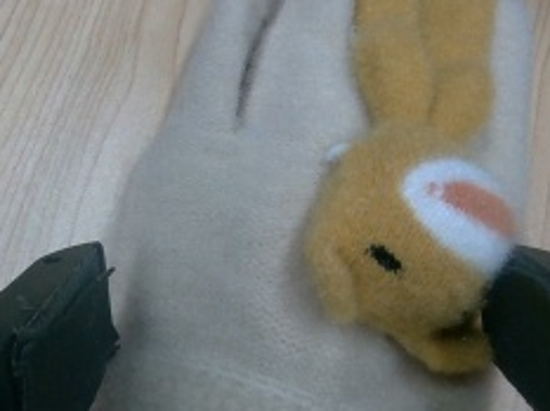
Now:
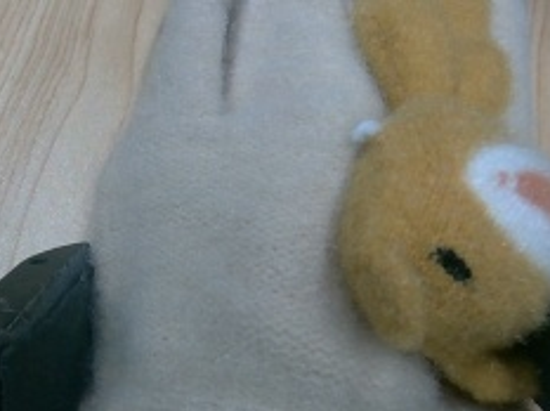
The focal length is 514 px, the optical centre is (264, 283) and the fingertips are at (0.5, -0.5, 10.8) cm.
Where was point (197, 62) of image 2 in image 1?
[218, 85]
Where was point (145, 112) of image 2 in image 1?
[173, 123]
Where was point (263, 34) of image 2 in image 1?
[277, 62]
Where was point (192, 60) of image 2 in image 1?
[215, 83]
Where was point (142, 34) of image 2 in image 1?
[184, 38]
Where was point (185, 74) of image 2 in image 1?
[208, 94]
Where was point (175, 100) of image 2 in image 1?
[198, 116]
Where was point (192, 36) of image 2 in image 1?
[217, 62]
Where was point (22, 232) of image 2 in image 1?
[79, 214]
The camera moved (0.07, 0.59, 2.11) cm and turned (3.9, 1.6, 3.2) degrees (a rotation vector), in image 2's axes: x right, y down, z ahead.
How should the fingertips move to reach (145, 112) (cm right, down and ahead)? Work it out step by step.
In image 1: (173, 123)
Lens distortion: small
Without the rotation = (173, 123) rotated by (-3.9, -1.6, -3.2) degrees = (152, 165)
Shift in y = 165 − 112 = 53 px
Pixels from centre = 165 − 283 = -118 px
Depth = (focal length × move down − pixels from centre × move ahead) / shift = (514 × 0.59 − (-118) × 2.11) / 53 = (303.26 − (-248.98)) / 53 = 552.24 / 53 = 10.4 cm
Right of the camera = (x − centre x) × depth / focal length = (145 − 264) × 10.4 / 514 = -2.4 cm
Down from the camera = (y − centre y) × depth / focal length = (112 − 283) × 10.4 / 514 = -3.5 cm
From the fingertips = (right, down, depth) − fingertips = (-2.4, -3.5, 10.4) − (0.5, -0.5, 10.8) = (-2.9, -3.0, -0.4) cm
Would closing now pinch that exact spot? no
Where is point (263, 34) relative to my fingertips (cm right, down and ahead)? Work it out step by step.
In image 1: (277, 62)
Lens distortion: small
Without the rotation = (277, 62) rotated by (-3.9, -1.6, -3.2) degrees = (251, 102)
Shift in y = 102 − 34 = 68 px
Pixels from centre = 102 − 283 = -181 px
Depth = (focal length × move down − pixels from centre × move ahead) / shift = (514 × 0.59 − (-181) × 2.11) / 68 = (303.26 − (-381.91)) / 68 = 685.17 / 68 = 10.1 cm
Right of the camera = (x − centre x) × depth / focal length = (263 − 264) × 10.1 / 514 = 0.0 cm
Down from the camera = (y − centre y) × depth / focal length = (34 − 283) × 10.1 / 514 = -4.9 cm
From the fingertips = (right, down, depth) − fingertips = (0.0, -4.9, 10.1) − (0.5, -0.5, 10.8) = (-0.5, -4.4, -0.7) cm
Would closing now pinch that exact spot? no
